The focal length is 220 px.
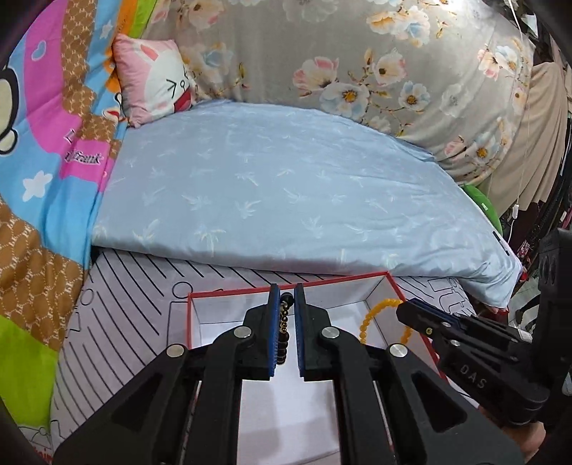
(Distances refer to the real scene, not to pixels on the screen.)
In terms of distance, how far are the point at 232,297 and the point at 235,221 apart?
0.136 metres

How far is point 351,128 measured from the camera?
83.8 cm

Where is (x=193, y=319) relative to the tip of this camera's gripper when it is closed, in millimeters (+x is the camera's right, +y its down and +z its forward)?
(-83, 43, 44)

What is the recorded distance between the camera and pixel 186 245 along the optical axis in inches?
10.14

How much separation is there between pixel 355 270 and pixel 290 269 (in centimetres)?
9.4

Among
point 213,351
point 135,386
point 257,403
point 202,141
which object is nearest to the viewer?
point 135,386

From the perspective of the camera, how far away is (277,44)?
0.632 metres

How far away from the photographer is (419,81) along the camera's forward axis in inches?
27.13

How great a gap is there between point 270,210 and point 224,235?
0.295 feet

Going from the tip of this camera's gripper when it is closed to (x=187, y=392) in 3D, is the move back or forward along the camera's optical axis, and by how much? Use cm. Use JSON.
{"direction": "back", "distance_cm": 7.9}

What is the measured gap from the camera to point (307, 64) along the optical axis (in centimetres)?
70.7

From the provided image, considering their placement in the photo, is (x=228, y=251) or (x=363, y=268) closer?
(x=228, y=251)

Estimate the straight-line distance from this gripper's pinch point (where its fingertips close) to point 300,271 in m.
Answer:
0.160

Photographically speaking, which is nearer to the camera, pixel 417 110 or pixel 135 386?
pixel 135 386

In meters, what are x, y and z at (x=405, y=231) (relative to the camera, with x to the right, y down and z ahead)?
(0.233, -0.001, 0.384)

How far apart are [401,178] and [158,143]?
0.703 meters

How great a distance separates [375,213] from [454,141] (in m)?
0.927

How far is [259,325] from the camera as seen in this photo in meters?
0.083

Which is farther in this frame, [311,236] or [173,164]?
[173,164]

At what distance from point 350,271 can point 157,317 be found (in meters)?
0.258

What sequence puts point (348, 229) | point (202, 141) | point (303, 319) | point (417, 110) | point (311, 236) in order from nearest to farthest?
point (303, 319)
point (311, 236)
point (348, 229)
point (202, 141)
point (417, 110)

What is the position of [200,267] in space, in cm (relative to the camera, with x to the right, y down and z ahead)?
(-11.4, 4.6, 27.4)

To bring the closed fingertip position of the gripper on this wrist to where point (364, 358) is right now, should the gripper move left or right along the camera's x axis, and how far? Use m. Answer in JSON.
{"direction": "right", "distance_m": 0.026}

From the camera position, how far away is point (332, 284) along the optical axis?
0.232 metres

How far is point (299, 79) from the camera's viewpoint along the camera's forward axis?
766 millimetres

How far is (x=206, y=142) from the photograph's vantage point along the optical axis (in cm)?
48.6

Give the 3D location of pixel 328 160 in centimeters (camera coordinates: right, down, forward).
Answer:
(11.2, -19.2, 55.6)
